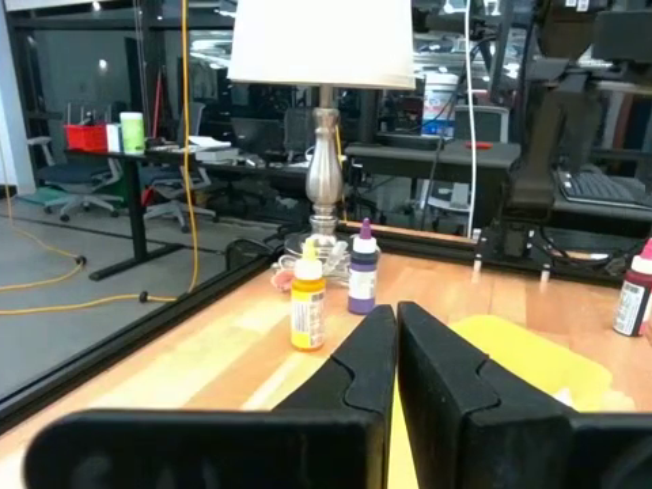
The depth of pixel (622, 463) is 0.1 feet.
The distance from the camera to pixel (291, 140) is 6.7 feet.
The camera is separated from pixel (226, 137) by 7.5 feet.
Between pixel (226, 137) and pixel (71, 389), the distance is 6.6 feet.
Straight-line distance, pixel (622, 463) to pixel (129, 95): 11.6 feet.
